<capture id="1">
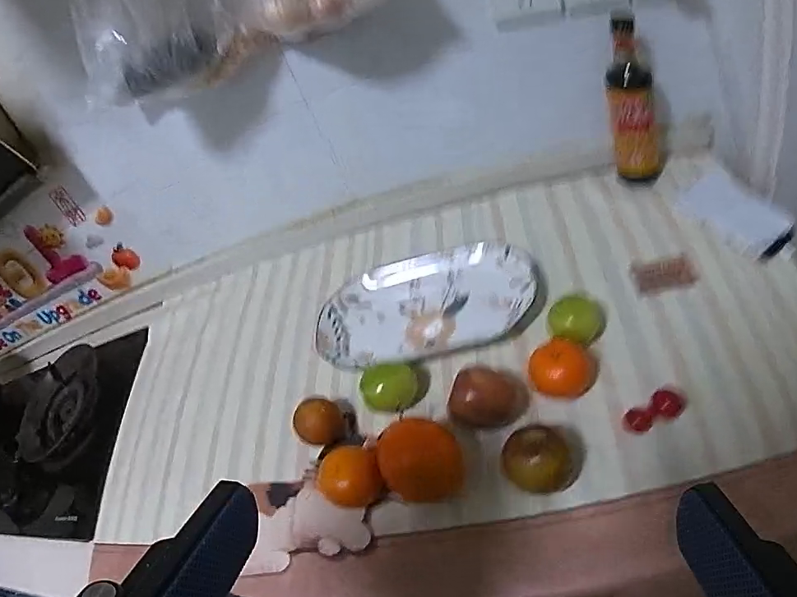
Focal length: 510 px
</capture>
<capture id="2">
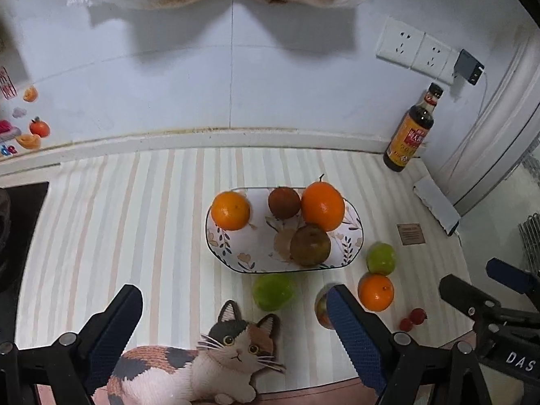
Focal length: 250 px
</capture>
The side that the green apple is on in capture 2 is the right.
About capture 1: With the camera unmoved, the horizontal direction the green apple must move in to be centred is left.
